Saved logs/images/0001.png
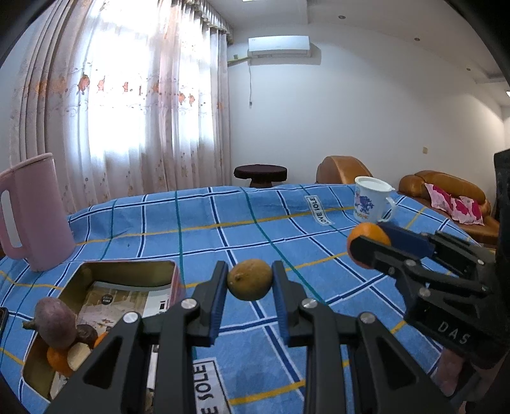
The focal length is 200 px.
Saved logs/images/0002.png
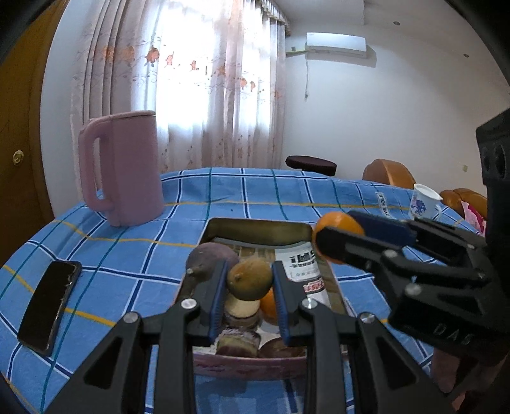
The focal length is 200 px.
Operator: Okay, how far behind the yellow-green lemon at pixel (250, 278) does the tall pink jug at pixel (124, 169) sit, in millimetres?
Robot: 184 mm
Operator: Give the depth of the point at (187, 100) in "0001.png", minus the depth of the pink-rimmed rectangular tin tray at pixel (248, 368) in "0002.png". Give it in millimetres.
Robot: 1419 mm
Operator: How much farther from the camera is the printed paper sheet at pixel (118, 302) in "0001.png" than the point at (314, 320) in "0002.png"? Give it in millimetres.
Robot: 123 mm
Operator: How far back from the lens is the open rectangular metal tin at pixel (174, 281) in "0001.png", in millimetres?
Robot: 181 mm
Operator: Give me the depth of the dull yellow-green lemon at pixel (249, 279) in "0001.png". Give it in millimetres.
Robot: 102 mm
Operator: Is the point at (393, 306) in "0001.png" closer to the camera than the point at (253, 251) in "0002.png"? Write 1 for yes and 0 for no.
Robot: 1
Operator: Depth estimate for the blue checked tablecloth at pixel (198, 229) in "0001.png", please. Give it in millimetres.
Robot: 376 mm
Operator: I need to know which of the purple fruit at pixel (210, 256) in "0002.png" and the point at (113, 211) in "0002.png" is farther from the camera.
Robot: the point at (113, 211) in "0002.png"
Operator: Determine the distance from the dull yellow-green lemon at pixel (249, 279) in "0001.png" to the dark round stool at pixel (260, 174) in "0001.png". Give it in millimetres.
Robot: 1980 mm
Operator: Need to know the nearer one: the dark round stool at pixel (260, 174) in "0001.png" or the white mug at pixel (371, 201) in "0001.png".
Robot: the white mug
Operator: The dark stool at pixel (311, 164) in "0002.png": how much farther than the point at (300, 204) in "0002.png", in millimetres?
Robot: 1542 mm
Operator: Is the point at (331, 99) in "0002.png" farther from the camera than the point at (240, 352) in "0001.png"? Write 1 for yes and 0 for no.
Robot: 1
